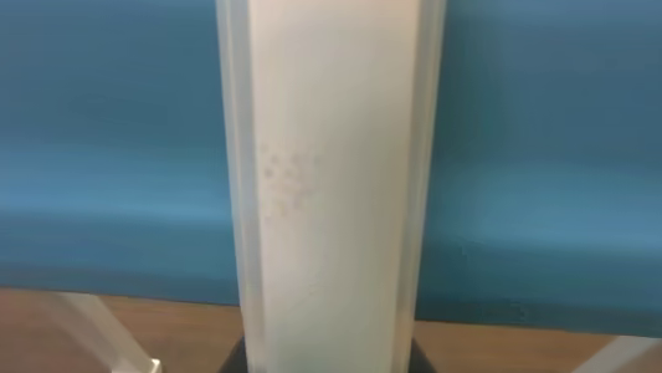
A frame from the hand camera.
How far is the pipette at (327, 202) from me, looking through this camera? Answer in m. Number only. 0.054
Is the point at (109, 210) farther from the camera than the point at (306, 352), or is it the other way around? point at (109, 210)
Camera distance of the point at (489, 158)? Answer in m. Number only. 0.075
